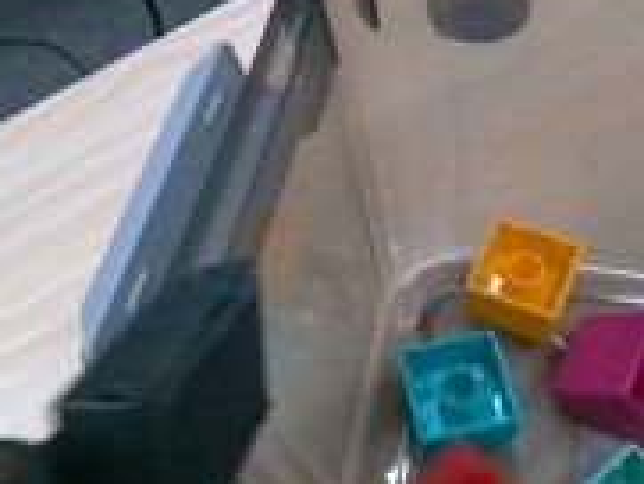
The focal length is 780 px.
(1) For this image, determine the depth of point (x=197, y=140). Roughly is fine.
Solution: 19 centimeters.
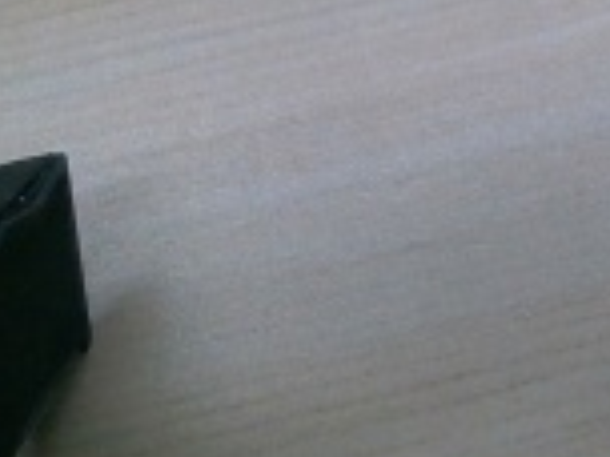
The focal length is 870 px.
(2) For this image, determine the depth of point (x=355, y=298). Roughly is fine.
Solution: 10 centimeters.
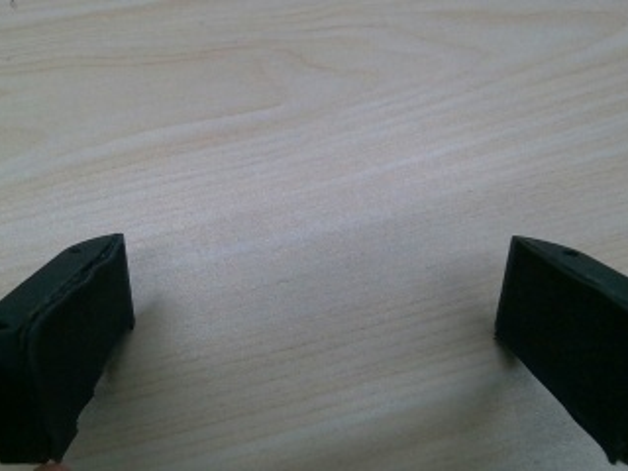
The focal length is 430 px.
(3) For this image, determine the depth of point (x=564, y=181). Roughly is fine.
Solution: 13 centimeters.
